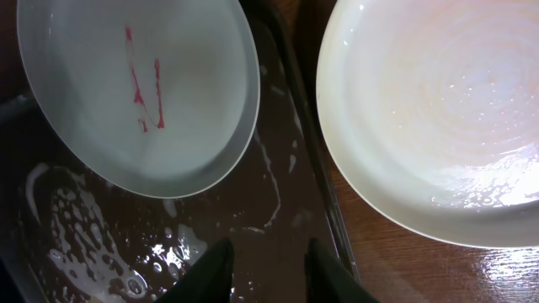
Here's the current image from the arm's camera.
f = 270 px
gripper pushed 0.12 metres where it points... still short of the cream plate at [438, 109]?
no
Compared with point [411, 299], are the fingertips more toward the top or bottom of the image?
The fingertips are closer to the top edge than point [411, 299].
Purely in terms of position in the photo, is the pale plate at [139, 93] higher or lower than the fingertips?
In the photo, the pale plate at [139, 93] appears higher than the fingertips.
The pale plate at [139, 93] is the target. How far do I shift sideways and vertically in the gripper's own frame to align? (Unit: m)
Move 0.102 metres left and 0.023 metres up.
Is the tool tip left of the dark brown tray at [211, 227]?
no
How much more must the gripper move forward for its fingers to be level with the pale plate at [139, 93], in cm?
14.3 centimetres more.
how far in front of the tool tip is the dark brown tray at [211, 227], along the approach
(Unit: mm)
Still 118 millimetres.
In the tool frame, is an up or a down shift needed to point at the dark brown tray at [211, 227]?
Go down.
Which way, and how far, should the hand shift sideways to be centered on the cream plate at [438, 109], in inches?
I'd say 4.1 inches right.
